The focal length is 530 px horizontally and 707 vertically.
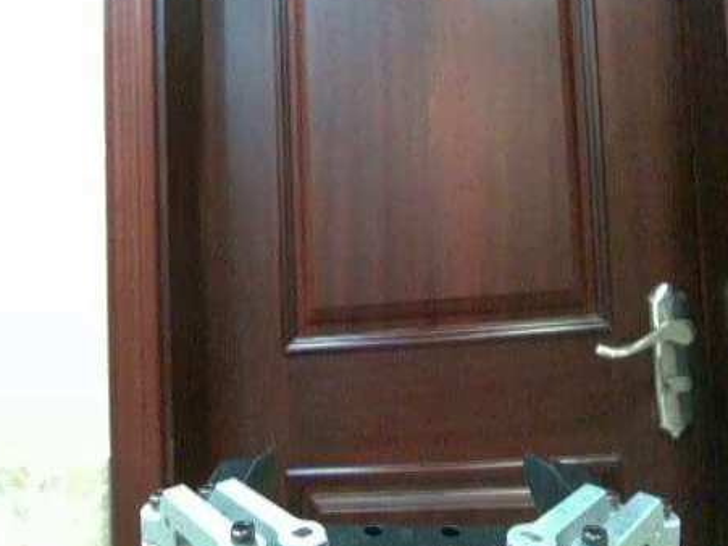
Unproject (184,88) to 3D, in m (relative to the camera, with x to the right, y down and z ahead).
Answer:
(-0.243, -0.189, 0.722)

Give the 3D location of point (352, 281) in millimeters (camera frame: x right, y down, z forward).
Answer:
(-14, 9, 727)

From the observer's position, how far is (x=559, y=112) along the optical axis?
0.706m

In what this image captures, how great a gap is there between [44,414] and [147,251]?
0.205m

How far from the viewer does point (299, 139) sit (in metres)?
0.753

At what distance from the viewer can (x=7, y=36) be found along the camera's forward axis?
28.02 inches

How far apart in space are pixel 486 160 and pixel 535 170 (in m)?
0.065

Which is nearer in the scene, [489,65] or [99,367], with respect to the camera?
[99,367]

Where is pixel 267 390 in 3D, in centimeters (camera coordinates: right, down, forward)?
(-13.4, 12.3, 73.1)

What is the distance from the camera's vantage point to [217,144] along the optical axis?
0.768 m

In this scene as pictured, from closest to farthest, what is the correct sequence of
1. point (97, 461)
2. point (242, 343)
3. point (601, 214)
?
1. point (97, 461)
2. point (601, 214)
3. point (242, 343)

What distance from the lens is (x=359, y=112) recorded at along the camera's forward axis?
2.443 ft

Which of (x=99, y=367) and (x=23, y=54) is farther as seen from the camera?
(x=23, y=54)

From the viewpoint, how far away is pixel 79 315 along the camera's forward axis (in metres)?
0.663

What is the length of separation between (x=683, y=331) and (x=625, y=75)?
0.872ft

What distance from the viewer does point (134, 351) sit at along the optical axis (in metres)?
0.637

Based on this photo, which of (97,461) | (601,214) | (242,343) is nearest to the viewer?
(97,461)

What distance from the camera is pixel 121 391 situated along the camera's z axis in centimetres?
63.4

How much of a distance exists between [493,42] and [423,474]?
454 millimetres

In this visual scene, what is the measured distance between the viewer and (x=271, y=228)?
2.454 ft

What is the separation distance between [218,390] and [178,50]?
13.86 inches

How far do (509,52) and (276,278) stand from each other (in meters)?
0.400
